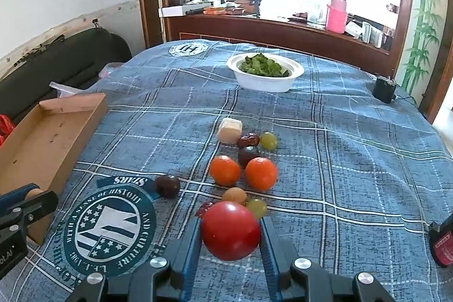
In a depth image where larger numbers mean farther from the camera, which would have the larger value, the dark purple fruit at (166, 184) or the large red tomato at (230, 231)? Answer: the dark purple fruit
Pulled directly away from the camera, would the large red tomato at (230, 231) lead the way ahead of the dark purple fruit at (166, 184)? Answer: no
